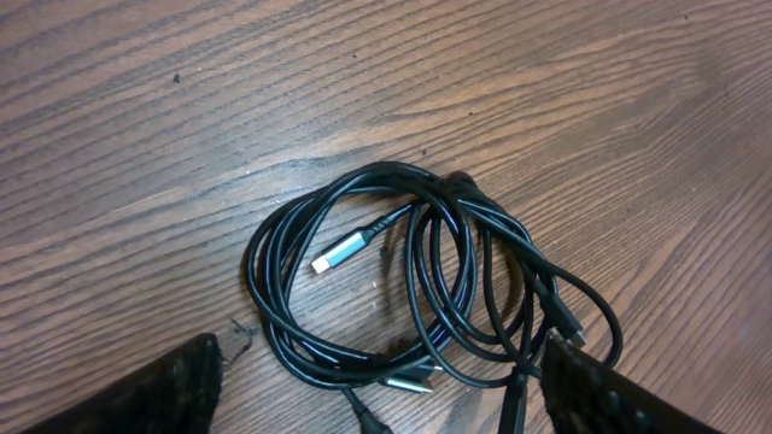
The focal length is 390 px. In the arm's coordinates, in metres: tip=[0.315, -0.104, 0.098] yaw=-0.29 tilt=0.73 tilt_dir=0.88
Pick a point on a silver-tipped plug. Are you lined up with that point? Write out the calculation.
Silver-tipped plug: pixel (344, 251)
Spot straight below the gripper: (311, 326)
Offset right in the image ≈ 0.011 m
Offset up in the image ≈ 0.037 m
Image right, in the arm's axes = (cos(yaw), sin(yaw)) = (cos(-0.29), sin(-0.29)) = (0.958, -0.286)
Image up, in the arm's axes = (-sin(yaw), cos(yaw)) = (0.286, 0.958)
Move = offset right × image right + offset up × image up = 0.011 × (0.958, -0.286) + 0.037 × (0.286, 0.958) = (0.021, 0.032) m
Target = tip + move = (0.315, -0.104) + (0.021, 0.032) = (0.336, -0.072) m
Distance to move = √(0.021² + 0.032²) = 0.038 m
Lined up (within 0.02 m)? 0.038 ≥ 0.02, so no
